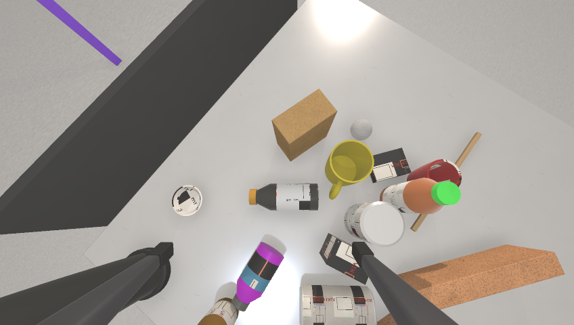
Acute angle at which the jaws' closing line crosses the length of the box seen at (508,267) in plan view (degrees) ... 15 degrees
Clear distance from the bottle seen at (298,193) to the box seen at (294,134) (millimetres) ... 48 mm
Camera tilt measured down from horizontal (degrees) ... 78 degrees
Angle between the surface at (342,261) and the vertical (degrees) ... 90 degrees
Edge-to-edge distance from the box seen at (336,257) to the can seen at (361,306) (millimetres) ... 21 mm
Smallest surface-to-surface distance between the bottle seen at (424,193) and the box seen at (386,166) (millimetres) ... 14 mm
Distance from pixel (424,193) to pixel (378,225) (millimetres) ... 79 mm
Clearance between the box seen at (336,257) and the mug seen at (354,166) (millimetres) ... 62 mm
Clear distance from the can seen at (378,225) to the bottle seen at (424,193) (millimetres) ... 19 mm
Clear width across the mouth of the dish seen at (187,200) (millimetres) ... 55 mm
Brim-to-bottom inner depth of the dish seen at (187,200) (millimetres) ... 9 mm
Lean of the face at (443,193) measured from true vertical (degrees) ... 90 degrees
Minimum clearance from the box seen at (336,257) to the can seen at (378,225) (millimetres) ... 16 mm
